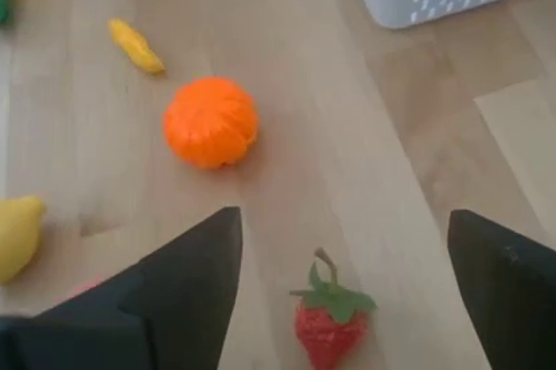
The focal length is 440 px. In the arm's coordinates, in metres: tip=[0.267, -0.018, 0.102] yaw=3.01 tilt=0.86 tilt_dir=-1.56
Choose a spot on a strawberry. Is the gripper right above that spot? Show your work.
Strawberry: at (329, 322)
Spot straight below the gripper: (370, 302)
Gap right in the picture ≈ -0.017 m
Gap up in the picture ≈ -0.008 m
Picture right, in the arm's axes = (cos(yaw), sin(yaw)) = (cos(3.01), sin(3.01)) = (-0.991, 0.131)
Picture up, in the arm's axes = (-sin(yaw), cos(yaw)) = (-0.131, -0.991)
Move = gap right × picture right + gap up × picture up = -0.017 × (-0.991, 0.131) + (-0.008) × (-0.131, -0.991) = (0.018, 0.006) m
New position = tip + move = (0.267, -0.018) + (0.018, 0.006) = (0.285, -0.012) m
Distance to move = √(0.018² + 0.006²) = 0.019 m
Lined up (within 0.02 m)? 0.019 < 0.02, so yes
